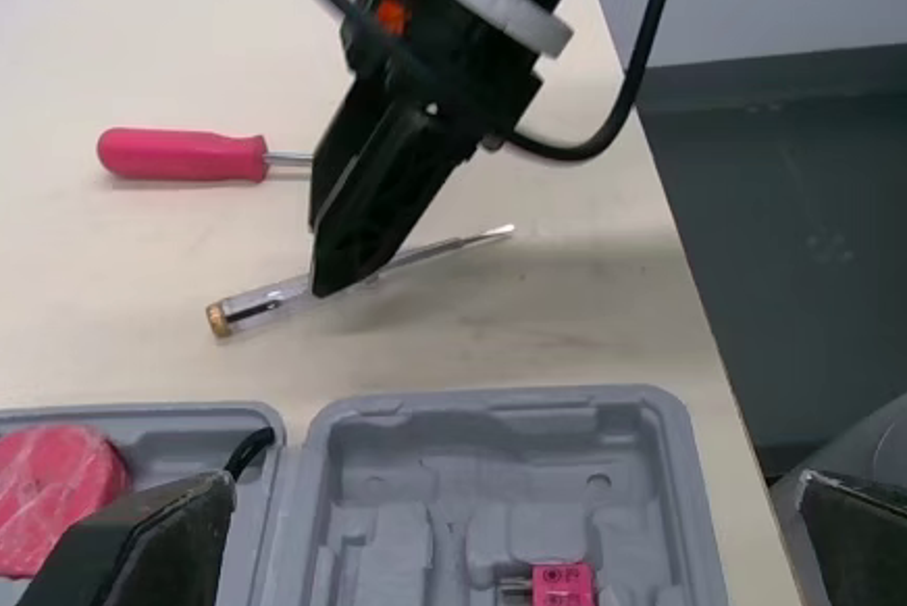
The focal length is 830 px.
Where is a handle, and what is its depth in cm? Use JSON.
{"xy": [138, 155], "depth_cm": 39.0}
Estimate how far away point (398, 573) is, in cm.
22.8
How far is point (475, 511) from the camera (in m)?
0.241
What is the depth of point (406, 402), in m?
0.262
